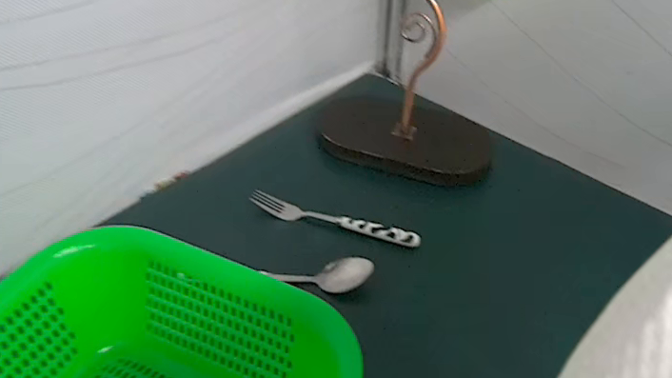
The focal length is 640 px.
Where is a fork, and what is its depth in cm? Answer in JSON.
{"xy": [268, 202], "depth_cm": 69.0}
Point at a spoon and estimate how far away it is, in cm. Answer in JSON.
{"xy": [345, 273], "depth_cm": 59.7}
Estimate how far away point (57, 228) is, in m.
0.639
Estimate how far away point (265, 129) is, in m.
0.812
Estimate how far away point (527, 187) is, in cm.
73.6
